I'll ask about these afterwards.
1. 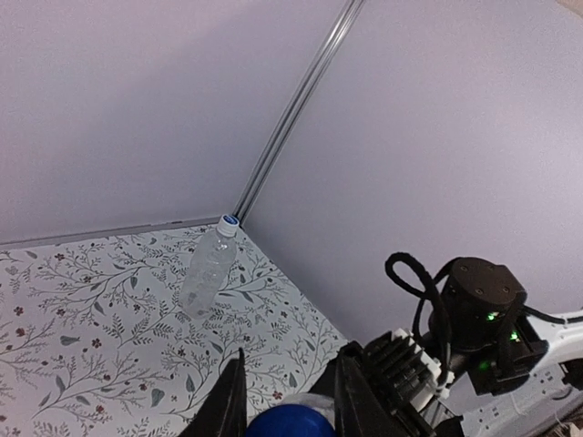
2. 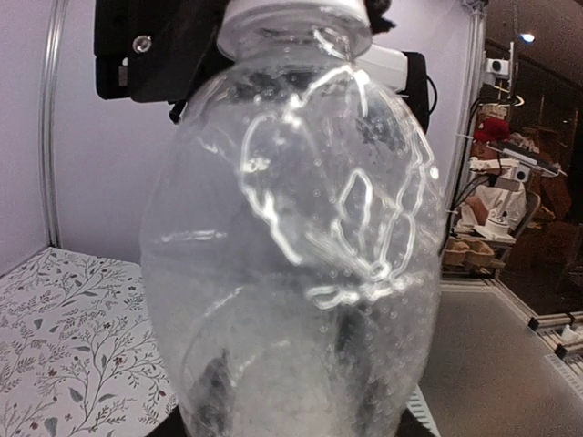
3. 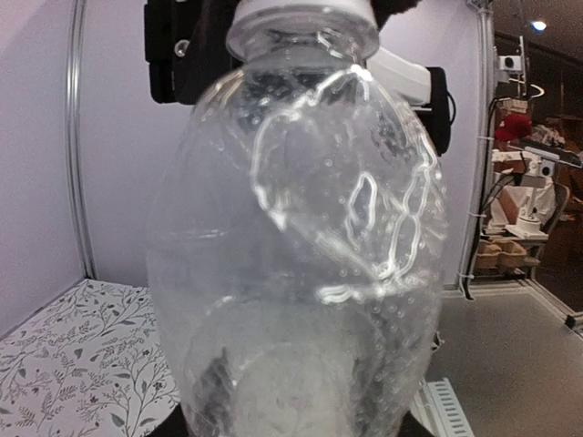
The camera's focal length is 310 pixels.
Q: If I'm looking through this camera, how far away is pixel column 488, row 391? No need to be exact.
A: 14 inches
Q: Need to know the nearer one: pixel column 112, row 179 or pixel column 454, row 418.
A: pixel column 454, row 418
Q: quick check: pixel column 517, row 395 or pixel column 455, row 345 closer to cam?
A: pixel column 517, row 395
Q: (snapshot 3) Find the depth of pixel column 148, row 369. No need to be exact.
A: 17 inches
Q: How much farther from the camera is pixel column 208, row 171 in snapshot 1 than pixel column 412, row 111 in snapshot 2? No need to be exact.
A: 15 inches
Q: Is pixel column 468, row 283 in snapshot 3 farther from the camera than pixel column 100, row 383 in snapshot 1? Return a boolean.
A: true
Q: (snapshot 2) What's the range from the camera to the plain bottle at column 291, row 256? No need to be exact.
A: 2 inches
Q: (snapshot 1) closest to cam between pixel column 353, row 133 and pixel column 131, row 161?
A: pixel column 131, row 161
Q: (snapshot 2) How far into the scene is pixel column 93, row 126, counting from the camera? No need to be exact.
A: 25 inches
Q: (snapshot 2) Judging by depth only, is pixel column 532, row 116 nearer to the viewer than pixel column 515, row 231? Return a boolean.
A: false
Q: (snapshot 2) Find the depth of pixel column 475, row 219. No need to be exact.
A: 48 inches
